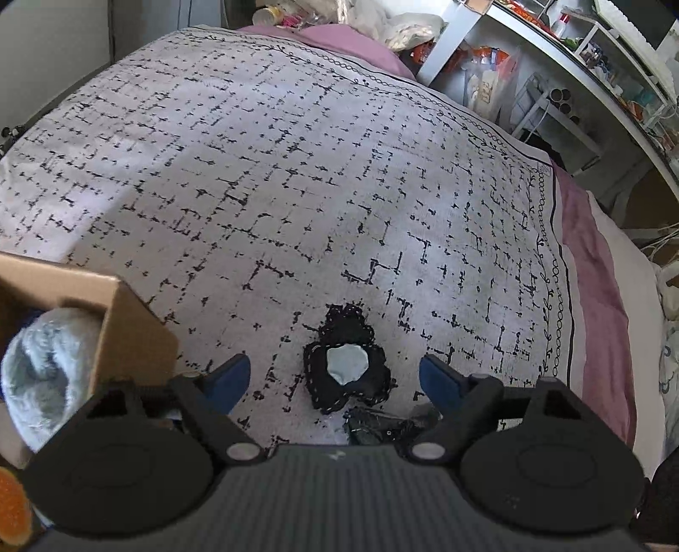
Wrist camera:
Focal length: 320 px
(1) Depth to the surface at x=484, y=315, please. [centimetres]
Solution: 25.9
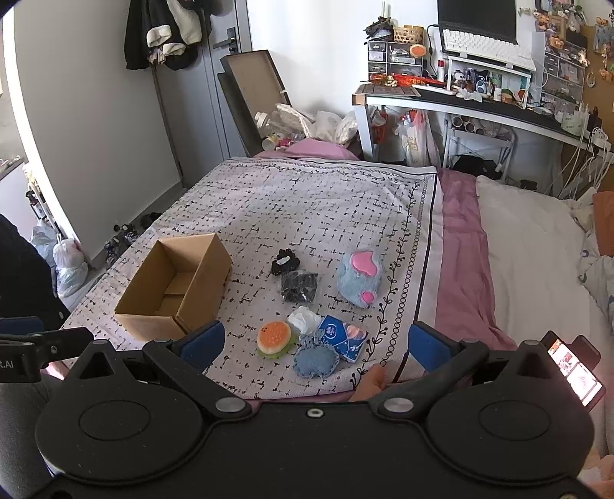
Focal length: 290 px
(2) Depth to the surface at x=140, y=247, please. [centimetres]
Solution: 65.9
